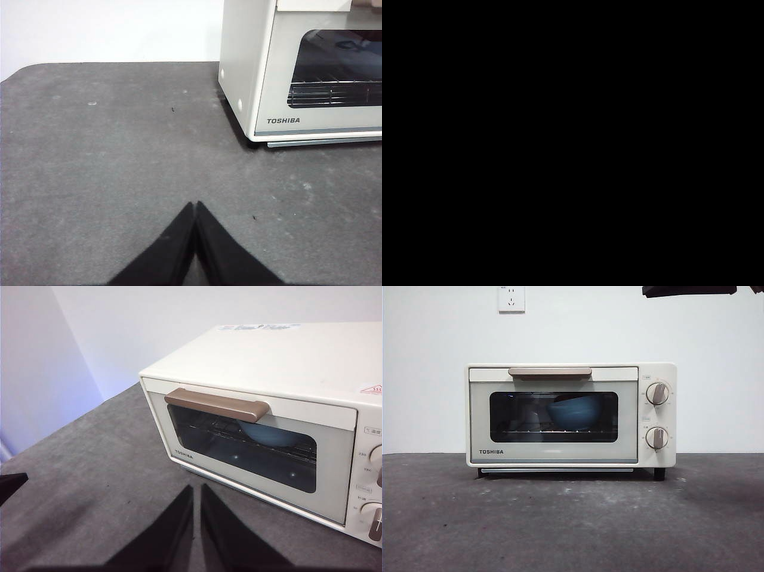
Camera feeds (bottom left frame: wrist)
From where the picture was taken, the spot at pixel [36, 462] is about 652 millimetres away.
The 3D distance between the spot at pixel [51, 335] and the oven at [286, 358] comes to 962 millimetres.
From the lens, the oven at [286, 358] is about 329 millimetres away.
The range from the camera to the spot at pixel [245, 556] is 69 millimetres.
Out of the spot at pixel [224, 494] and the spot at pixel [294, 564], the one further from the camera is the spot at pixel [224, 494].
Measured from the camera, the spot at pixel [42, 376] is 1021 millimetres away.
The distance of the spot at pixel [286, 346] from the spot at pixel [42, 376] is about 967 millimetres.
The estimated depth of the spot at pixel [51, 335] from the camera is 997 millimetres.
